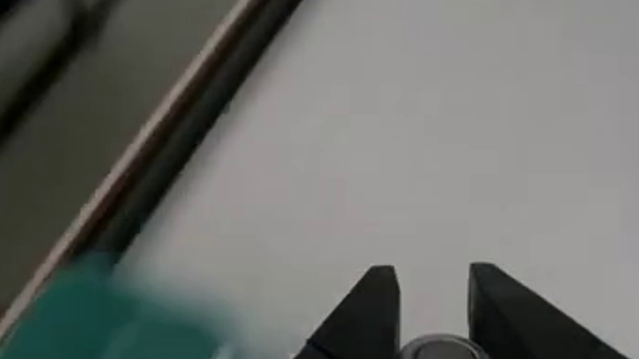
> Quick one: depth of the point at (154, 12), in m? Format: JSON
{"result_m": 1.655}
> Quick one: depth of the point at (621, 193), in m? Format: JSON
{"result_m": 0.296}
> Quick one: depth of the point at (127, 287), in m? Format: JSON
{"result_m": 0.296}
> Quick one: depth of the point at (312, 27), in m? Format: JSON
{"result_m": 0.387}
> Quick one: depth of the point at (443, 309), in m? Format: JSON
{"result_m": 0.294}
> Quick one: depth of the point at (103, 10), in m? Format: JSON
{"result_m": 1.697}
